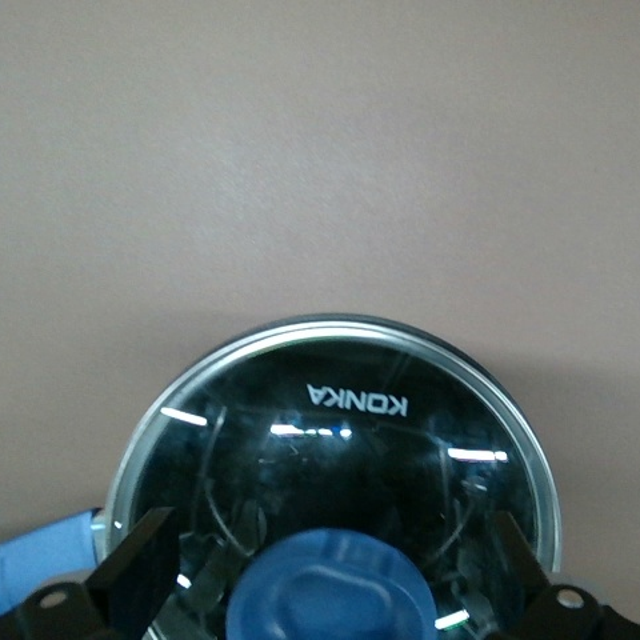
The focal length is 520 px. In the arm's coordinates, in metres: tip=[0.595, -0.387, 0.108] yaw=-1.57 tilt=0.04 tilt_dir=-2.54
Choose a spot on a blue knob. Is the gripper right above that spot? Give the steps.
Blue knob: at (327, 600)
Spot straight below the gripper: (333, 521)
Offset right in the picture ≈ -0.002 m
Offset up in the picture ≈ -0.015 m
Picture right, in the arm's axes = (cos(yaw), sin(yaw)) = (cos(-1.57), sin(-1.57)) = (0.001, -1.000)
Picture up, in the arm's axes = (-sin(yaw), cos(yaw)) = (1.000, 0.001)
Move = offset right · picture right + offset up · picture up = -0.002 · (0.001, -1.000) + (-0.015) · (1.000, 0.001) = (-0.015, 0.002) m
Target = tip + move = (0.595, -0.387) + (-0.015, 0.002) = (0.580, -0.385) m
Length of the move = √((-0.015)² + 0.002²) = 0.015 m
Lined up (within 0.02 m)? 0.015 < 0.02, so yes
